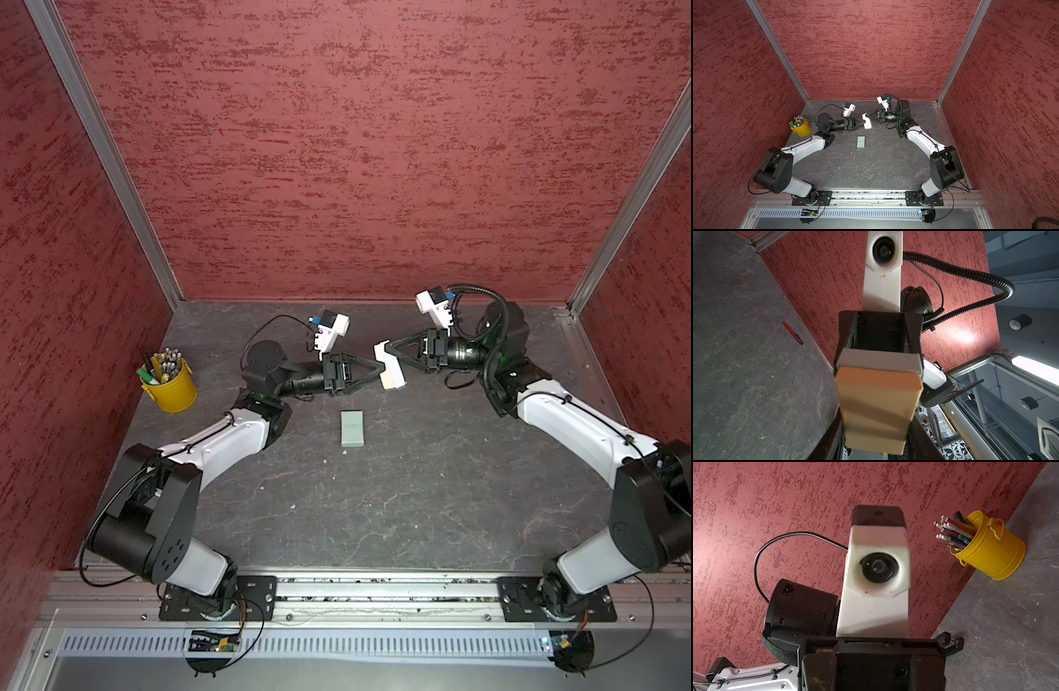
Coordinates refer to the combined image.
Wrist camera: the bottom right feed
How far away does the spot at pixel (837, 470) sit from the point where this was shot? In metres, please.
0.628m

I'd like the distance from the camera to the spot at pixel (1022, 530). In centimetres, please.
60.3cm

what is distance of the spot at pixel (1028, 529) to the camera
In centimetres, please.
58.7cm

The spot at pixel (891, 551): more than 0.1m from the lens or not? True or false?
true

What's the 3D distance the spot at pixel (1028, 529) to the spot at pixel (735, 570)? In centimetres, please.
67.8cm

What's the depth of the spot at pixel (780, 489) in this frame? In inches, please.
24.8in

